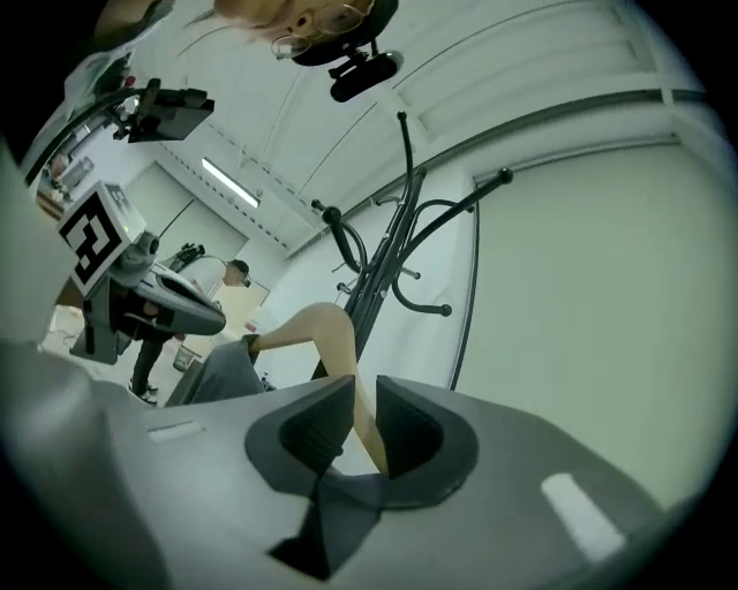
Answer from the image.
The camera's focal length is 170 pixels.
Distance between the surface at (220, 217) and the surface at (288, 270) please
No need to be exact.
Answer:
Roughly 2.2 m.
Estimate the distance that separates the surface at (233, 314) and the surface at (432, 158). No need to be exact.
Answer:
Roughly 3.8 m.
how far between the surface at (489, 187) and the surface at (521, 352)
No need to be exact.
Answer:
Roughly 0.5 m.
